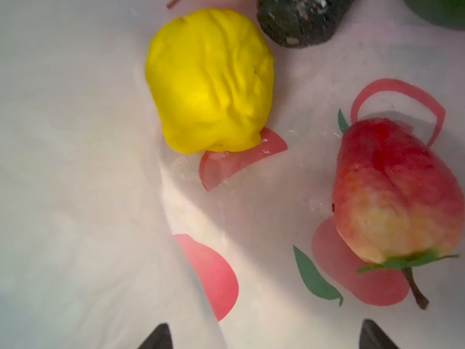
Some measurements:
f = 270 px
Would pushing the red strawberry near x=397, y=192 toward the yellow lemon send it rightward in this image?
no
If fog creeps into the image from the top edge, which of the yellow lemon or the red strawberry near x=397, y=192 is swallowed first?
the yellow lemon
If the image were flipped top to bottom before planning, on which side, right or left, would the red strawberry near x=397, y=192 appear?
right
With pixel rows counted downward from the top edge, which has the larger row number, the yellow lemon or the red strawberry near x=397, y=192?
the red strawberry
